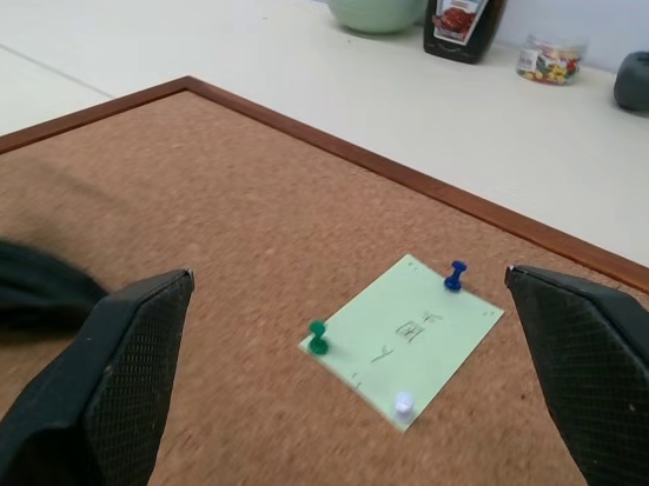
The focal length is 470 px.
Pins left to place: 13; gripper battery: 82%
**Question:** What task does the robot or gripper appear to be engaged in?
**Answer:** Pinning paper to a board

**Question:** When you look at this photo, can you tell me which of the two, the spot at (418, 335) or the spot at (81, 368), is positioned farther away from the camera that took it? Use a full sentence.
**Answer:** Of the spot at (418, 335) and the spot at (81, 368), the camera is farther from the spot at (418, 335).

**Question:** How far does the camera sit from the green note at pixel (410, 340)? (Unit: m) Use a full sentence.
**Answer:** From the viewpoint of this photo, the green note at pixel (410, 340) is 0.188 m away.

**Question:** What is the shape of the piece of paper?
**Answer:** The piece of paper is rectangular.

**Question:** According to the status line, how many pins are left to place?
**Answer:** 13 pins

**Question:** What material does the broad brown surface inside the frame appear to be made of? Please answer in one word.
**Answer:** Cork

